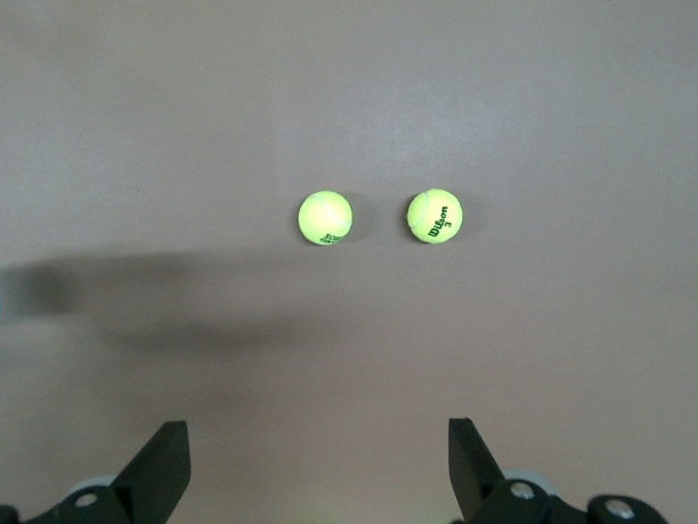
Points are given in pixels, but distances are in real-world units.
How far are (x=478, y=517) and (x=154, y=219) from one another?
587mm

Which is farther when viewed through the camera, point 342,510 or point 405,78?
point 342,510

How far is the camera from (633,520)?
3.59 inches

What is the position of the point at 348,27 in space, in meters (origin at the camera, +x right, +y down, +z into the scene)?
(-0.001, -0.293, 0.553)

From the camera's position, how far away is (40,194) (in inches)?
23.14

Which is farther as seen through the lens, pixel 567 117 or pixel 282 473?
pixel 282 473

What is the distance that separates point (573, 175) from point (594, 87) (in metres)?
0.112

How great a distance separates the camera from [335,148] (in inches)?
22.73

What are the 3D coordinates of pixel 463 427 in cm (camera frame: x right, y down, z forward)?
(3.7, 5.3, 14.1)

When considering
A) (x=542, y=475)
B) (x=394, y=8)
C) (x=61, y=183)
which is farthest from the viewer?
(x=542, y=475)

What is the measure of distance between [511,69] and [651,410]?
522mm

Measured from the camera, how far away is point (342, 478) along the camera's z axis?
2.151 ft

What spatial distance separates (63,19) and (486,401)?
0.757 meters

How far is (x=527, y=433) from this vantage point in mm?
641

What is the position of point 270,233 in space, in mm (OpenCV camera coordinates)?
(-105, -38, 596)

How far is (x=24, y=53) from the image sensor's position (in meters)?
0.559

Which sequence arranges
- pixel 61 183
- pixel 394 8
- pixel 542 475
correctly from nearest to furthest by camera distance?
pixel 394 8 → pixel 61 183 → pixel 542 475

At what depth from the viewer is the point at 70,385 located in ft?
2.074

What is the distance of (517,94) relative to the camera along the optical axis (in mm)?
564

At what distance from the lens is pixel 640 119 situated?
1.862 feet

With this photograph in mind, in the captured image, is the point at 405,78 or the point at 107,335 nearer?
the point at 405,78

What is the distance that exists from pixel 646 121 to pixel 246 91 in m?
0.517

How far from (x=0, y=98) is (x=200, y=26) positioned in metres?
0.277
